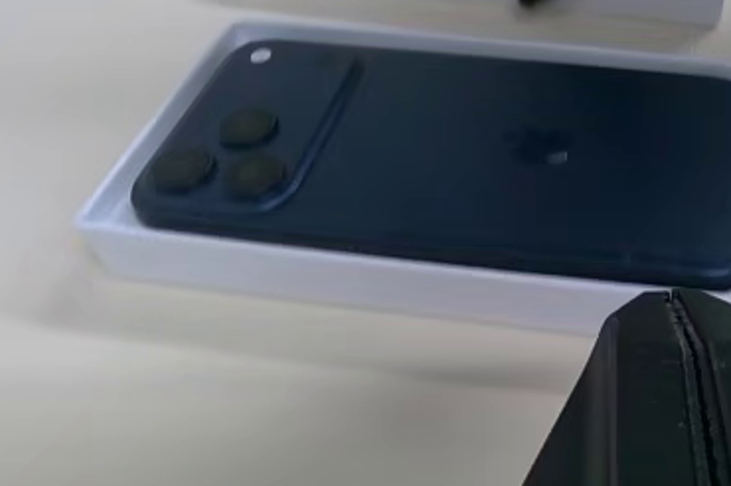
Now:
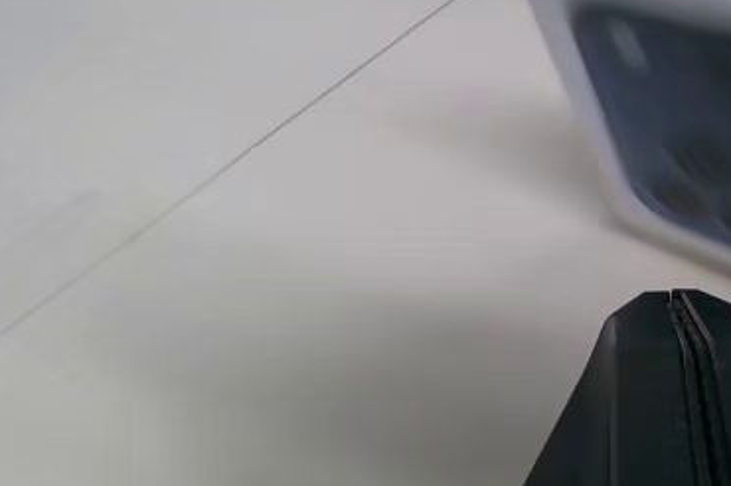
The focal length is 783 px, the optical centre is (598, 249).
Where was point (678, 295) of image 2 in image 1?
on the gripper
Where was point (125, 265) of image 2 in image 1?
out of view
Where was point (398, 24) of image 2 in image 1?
out of view
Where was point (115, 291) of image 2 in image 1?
out of view
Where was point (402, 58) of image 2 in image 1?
out of view
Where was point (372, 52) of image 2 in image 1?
out of view
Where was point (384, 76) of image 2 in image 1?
out of view
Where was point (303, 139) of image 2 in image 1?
out of view
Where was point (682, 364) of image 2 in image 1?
on the gripper
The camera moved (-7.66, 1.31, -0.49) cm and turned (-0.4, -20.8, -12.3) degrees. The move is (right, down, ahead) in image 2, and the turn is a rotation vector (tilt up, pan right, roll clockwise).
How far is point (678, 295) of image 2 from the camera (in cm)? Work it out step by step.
Same point in image 1: it moves with the camera, so can't triangulate
Depth by eye ≈ 9.1 cm
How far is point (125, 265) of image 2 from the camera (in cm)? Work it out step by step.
Same point in image 1: out of view, so can't triangulate
Depth by eye ≈ 22.3 cm
